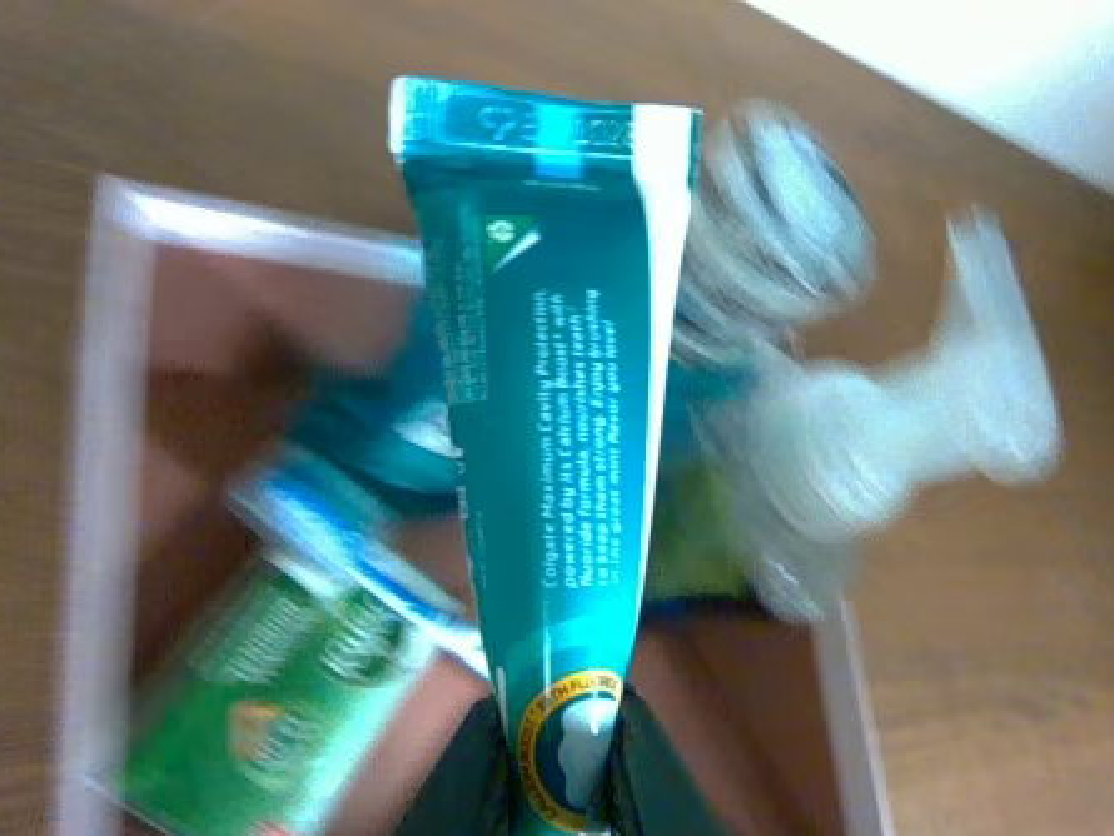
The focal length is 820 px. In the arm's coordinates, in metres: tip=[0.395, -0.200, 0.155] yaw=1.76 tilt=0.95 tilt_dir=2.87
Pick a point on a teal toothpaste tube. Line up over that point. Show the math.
Teal toothpaste tube: at (546, 176)
Spot straight below the gripper: (276, 747)
Offset right in the picture ~ -0.024 m, after correcting for the viewing angle (in raw pixels, the point is right of the landing spot)
Offset up in the picture ~ 0.047 m
Picture right, in the arm's axes = (cos(yaw), sin(yaw)) = (cos(1.76), sin(1.76)) = (-0.188, 0.982)
Picture up, in the arm's axes = (-sin(yaw), cos(yaw)) = (-0.982, -0.188)
Move = offset right * picture right + offset up * picture up = -0.024 * (-0.188, 0.982) + 0.047 * (-0.982, -0.188) = (-0.042, -0.032) m
Target = tip + move = (0.395, -0.200) + (-0.042, -0.032) = (0.353, -0.232) m
Length of the move = sqrt((-0.042)**2 + (-0.032)**2) = 0.053 m
Lined up before moving (within 0.02 m)? 0.053 >= 0.02, so no
